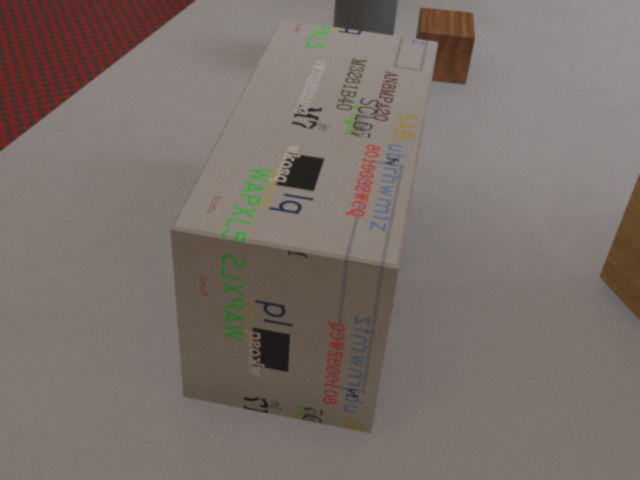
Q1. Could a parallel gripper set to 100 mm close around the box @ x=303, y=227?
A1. yes

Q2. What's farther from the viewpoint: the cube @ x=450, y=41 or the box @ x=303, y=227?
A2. the cube

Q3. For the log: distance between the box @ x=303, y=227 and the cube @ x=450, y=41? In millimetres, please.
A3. 227 mm

